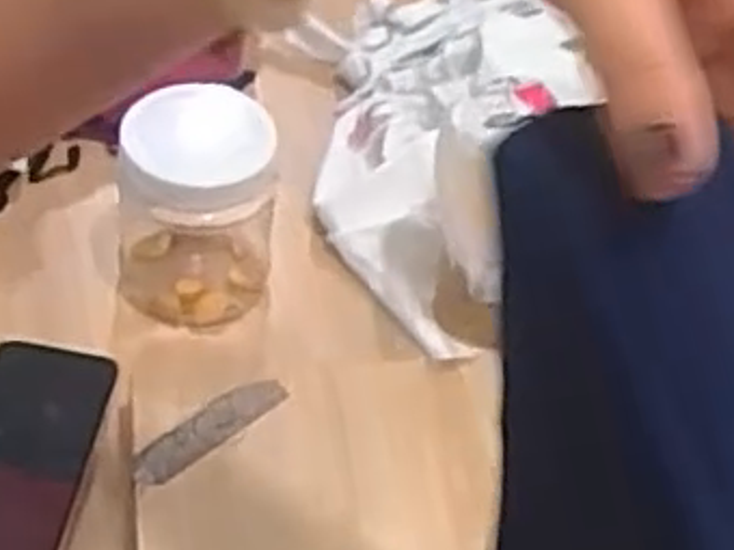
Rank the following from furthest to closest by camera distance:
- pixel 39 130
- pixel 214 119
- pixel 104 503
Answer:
pixel 214 119
pixel 104 503
pixel 39 130

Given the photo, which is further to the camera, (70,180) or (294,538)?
(70,180)

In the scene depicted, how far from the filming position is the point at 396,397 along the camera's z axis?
0.695 m

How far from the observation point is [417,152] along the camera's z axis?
2.775ft

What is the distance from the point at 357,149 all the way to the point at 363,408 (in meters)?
0.255

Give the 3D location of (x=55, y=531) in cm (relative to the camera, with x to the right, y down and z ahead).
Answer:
(-16.5, 13.6, 63.5)

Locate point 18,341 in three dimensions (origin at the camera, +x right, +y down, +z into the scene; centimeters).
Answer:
(-20.8, 4.0, 71.7)

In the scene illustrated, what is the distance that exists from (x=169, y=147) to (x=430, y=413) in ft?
0.711

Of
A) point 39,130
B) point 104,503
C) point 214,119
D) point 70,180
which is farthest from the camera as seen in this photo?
point 70,180

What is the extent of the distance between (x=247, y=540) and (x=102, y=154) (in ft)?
1.099

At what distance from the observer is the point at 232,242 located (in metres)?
0.808

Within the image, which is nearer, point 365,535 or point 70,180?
point 365,535

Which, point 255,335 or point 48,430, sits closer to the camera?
point 48,430

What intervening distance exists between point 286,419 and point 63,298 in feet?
0.612

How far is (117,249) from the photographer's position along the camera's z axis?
2.587 feet

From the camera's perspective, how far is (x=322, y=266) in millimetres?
827

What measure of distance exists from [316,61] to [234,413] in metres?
0.381

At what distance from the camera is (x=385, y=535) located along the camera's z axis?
2.122 ft

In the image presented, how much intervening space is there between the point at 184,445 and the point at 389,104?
0.357m

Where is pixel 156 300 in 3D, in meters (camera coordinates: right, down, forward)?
(-0.133, 0.016, 0.763)

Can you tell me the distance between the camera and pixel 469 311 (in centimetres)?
79.8

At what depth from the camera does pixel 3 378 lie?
27.45 inches

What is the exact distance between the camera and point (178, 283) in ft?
2.510
